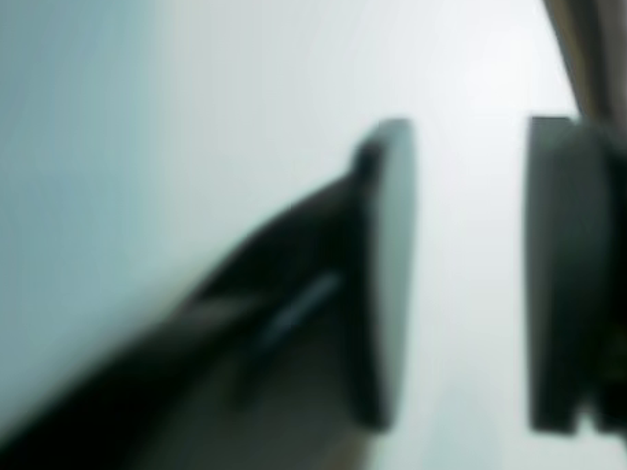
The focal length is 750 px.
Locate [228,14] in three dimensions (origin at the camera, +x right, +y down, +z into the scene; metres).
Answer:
(-0.017, -0.047, 0.163)

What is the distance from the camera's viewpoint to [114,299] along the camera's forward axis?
15.1cm

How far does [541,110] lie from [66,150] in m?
0.099

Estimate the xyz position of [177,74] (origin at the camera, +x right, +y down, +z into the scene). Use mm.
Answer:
(-26, -33, 160)

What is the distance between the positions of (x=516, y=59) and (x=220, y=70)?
0.066 metres

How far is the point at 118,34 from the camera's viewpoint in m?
0.160

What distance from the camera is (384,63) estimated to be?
16.5 cm

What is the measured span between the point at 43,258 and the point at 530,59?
0.110m

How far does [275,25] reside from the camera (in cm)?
16.4

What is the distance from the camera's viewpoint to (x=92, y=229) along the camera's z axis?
0.153 meters

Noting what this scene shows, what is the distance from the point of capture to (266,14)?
0.164 meters

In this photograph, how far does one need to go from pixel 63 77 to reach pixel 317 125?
0.049m

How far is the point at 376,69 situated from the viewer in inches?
6.47

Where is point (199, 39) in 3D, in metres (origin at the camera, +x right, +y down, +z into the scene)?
(-0.022, -0.041, 0.162)

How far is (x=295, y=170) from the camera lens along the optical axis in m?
0.158

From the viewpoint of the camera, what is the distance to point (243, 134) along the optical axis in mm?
159

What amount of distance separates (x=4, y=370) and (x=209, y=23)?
0.077 metres
